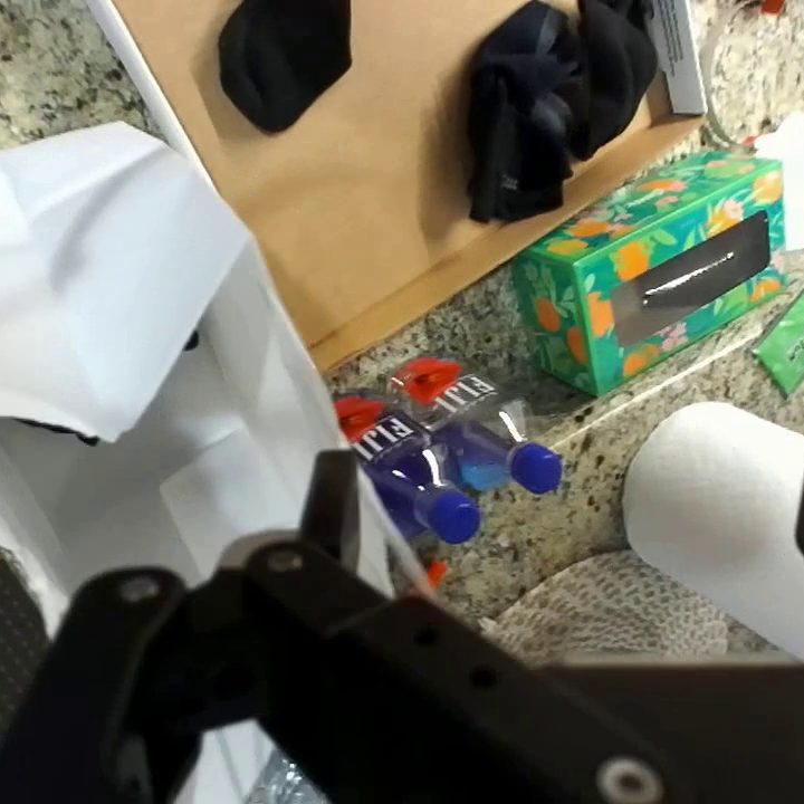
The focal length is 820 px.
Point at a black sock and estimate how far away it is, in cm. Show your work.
Pixel: (286, 59)
Edge pixels: (220, 66), (348, 66)
Size in pixels = 348 − 220 = 128 px
True size ≈ 8.4 cm
Depth = focal length × true size / size in pixels = 820 × 8.4 / 128 = 53.8 cm
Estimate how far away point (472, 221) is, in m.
0.627
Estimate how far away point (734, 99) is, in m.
0.742
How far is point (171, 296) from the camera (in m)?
0.245
